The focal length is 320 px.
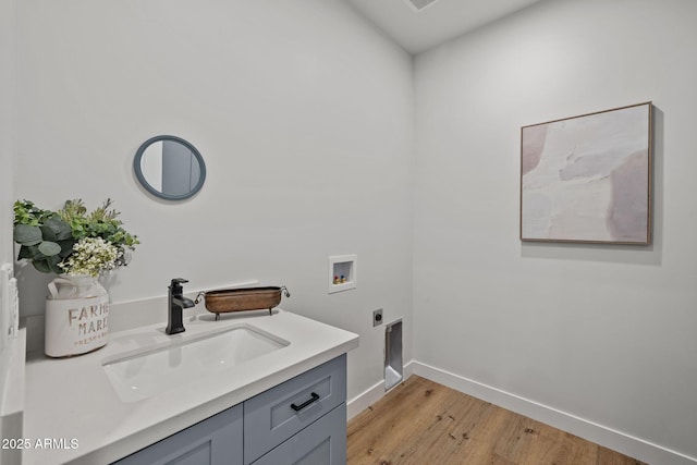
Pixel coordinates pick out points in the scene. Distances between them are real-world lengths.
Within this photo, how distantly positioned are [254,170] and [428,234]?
149 cm

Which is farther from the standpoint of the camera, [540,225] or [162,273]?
[540,225]

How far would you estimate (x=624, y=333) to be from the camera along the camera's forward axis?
5.63ft

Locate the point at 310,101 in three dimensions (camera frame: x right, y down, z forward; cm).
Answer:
(-21, -72, 175)

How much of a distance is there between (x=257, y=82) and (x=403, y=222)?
144 cm

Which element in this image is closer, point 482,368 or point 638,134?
point 638,134

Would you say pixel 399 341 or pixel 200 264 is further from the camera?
pixel 399 341

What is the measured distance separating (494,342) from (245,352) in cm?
173

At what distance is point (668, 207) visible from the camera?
1576 mm

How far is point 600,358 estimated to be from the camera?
1.78 metres

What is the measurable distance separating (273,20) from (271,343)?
4.96ft

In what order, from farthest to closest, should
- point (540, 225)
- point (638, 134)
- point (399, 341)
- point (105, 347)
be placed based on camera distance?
point (399, 341) → point (540, 225) → point (638, 134) → point (105, 347)

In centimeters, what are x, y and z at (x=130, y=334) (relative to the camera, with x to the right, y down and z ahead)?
(-74, 35, 107)

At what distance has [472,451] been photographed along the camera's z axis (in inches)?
68.1

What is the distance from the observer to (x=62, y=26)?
0.99 metres

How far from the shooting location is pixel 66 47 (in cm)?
100

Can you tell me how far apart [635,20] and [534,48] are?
1.54ft

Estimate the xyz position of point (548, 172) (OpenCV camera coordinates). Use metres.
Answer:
(1.21, -0.36, 1.91)

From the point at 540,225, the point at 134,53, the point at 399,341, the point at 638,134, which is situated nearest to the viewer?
the point at 134,53

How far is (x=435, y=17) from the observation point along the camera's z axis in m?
2.10

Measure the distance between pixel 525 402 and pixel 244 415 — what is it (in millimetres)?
1979

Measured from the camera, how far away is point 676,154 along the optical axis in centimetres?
155

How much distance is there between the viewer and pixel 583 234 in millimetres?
1797
